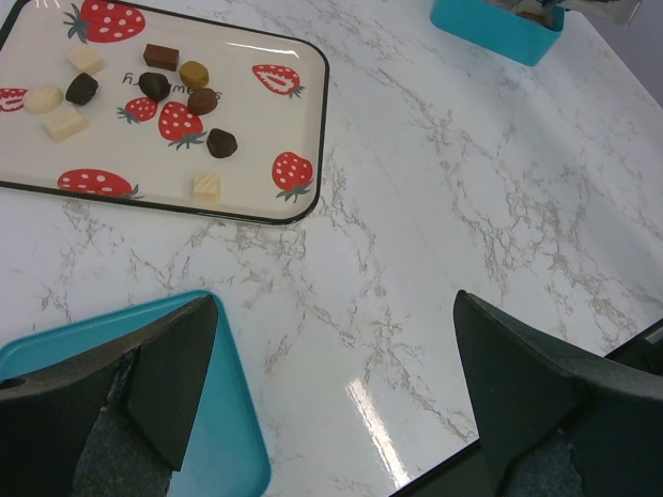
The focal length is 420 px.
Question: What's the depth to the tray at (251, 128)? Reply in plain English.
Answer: I'd say 47.7cm.

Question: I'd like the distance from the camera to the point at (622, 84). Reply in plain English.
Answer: Estimated at 66.6cm.

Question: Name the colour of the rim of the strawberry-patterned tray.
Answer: Black

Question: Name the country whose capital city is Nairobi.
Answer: Nairobi is the capital city of Kenya.

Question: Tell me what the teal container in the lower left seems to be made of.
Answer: Plastic

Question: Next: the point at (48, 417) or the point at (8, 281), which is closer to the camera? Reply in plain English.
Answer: The point at (48, 417), it seems.

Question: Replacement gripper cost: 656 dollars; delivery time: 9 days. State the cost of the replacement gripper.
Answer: 656 dollars

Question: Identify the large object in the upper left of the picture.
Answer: It is a tray decorated with strawberries, with small chocolates on it.

